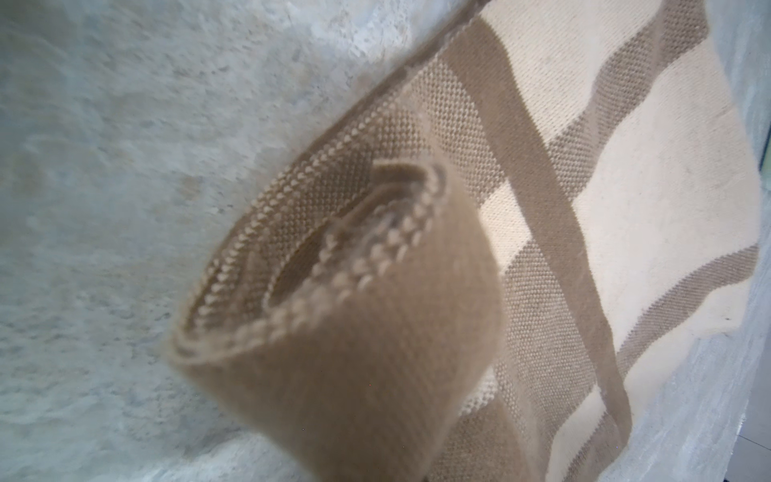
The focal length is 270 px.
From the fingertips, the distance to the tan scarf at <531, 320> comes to 103 mm.
